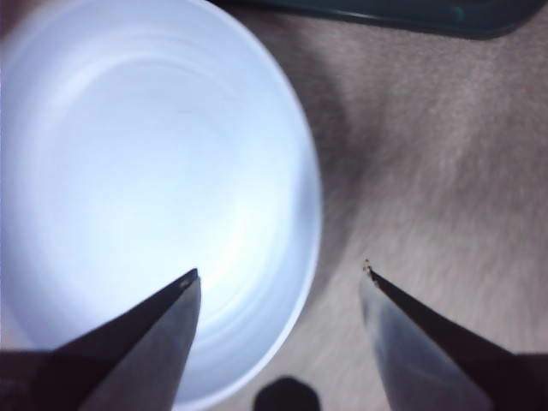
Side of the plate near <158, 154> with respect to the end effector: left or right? left
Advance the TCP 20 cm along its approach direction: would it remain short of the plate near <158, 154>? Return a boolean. False
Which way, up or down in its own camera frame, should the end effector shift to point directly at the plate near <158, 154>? up
